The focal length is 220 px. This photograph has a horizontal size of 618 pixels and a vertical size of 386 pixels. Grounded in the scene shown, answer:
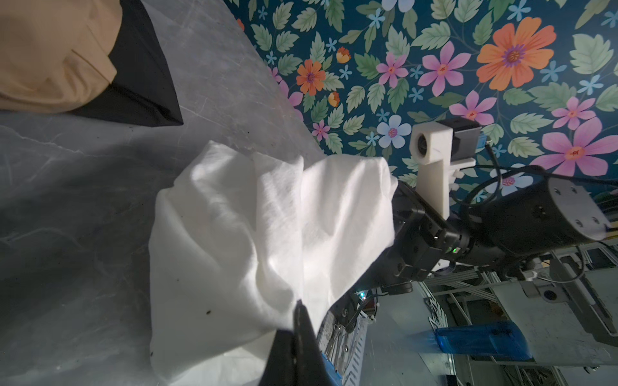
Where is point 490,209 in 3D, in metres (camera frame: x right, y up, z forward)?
(0.185, -0.013, 0.206)

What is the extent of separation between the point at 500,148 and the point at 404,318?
1.542 feet

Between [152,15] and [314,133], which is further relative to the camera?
[314,133]

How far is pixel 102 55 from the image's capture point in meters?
0.195

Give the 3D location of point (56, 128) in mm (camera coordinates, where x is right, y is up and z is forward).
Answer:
(-246, 64, 219)

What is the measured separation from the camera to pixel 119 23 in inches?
8.24

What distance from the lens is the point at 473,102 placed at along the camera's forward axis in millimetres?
505

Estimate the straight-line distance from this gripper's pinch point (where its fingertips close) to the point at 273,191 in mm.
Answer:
56

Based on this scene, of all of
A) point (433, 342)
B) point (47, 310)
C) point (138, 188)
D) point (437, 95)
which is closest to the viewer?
point (47, 310)

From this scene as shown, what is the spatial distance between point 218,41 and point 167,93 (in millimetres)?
313

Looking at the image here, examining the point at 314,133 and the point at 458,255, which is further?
the point at 314,133

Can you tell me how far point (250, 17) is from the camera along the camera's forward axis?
618 millimetres

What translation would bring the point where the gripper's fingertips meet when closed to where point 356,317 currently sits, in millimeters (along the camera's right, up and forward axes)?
(111, -163, 308)

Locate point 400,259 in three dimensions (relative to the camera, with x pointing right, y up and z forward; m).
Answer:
(0.102, -0.060, 0.214)

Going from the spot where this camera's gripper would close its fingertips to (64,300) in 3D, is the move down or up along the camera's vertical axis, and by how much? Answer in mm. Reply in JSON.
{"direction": "down", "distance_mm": 31}

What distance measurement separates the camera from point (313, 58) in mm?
601

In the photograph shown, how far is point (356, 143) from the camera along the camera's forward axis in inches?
26.03

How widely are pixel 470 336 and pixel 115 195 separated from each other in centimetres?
89.0

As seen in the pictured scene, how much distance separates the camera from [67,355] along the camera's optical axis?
0.553ft

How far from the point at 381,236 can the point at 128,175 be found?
10.89 inches

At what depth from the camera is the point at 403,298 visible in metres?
0.626

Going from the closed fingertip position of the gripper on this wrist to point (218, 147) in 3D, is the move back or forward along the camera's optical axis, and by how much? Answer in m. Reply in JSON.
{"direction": "forward", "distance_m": 0.067}

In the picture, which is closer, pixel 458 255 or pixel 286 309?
pixel 286 309

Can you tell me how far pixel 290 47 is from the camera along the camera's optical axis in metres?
0.611

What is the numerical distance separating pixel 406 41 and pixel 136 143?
586 mm

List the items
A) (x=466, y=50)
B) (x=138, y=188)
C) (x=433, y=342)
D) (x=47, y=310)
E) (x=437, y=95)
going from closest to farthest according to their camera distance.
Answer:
(x=47, y=310) → (x=138, y=188) → (x=466, y=50) → (x=437, y=95) → (x=433, y=342)

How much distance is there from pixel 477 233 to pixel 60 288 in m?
0.388
